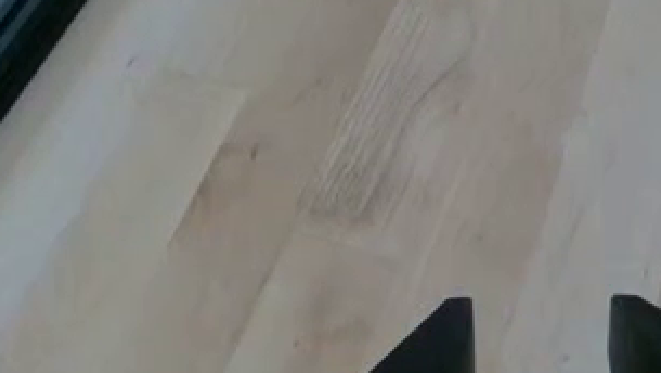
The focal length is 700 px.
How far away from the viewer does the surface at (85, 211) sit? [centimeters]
31.5 centimeters, roughly.
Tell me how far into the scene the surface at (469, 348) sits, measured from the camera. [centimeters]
Roughly 8.6 centimeters from the viewpoint.
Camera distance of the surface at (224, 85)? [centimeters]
32.7 centimeters, roughly.
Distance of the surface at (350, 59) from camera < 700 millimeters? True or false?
true
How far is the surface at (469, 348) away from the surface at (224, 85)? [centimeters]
About 25.7 centimeters, straight-line.
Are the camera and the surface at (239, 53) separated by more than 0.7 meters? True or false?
false
